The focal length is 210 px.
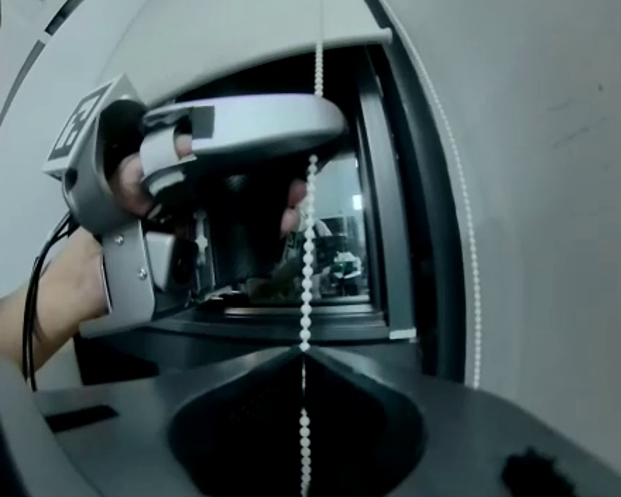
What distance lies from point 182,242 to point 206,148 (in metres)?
0.05

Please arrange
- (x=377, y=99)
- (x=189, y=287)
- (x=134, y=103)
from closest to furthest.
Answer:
(x=134, y=103) < (x=189, y=287) < (x=377, y=99)

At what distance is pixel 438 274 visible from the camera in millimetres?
207

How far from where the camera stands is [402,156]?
25.6cm

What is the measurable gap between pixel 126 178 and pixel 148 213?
2.4cm

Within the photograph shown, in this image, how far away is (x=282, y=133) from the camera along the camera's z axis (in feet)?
0.30

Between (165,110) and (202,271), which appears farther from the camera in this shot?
(202,271)

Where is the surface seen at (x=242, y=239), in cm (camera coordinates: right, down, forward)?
(-4.8, -0.6, 14.5)

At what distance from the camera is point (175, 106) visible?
0.08 m

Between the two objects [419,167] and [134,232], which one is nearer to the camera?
[134,232]

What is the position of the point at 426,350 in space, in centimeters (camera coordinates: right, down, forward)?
(14.2, 12.5, 22.9)

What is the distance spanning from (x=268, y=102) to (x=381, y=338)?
0.27 m

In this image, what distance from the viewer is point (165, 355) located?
32.0cm

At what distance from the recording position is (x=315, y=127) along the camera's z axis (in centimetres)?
9.4

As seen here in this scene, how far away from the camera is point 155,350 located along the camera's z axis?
12.86 inches

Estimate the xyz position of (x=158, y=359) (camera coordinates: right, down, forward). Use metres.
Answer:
(-0.282, 0.210, 0.323)

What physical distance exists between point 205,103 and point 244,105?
0.02 m

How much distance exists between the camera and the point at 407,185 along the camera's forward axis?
25.5 cm

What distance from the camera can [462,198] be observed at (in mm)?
189

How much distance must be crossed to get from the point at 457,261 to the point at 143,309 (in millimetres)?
268

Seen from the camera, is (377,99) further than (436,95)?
Yes

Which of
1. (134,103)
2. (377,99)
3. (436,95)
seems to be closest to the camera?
(134,103)

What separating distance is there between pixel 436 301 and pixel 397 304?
0.170ft
